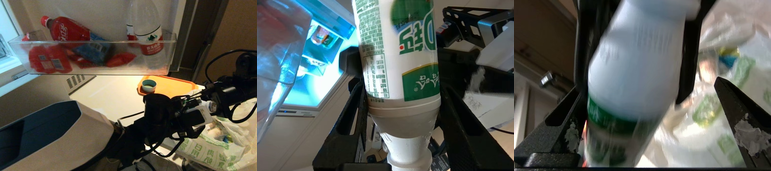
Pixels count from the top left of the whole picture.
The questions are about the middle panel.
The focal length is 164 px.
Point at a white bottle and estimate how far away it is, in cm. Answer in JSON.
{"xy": [401, 75], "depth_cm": 8.5}
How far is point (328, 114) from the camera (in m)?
1.134
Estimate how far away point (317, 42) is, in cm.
89.5
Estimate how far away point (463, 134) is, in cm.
7.0
